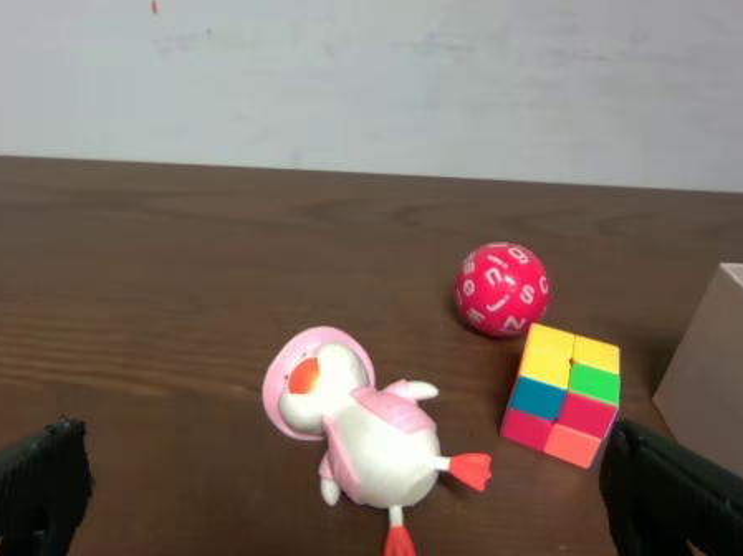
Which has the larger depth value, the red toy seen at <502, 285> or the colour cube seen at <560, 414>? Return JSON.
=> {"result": "red toy"}
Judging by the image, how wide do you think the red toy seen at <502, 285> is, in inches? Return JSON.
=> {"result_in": 2.3}
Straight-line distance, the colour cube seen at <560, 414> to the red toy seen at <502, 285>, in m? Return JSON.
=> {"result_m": 0.093}
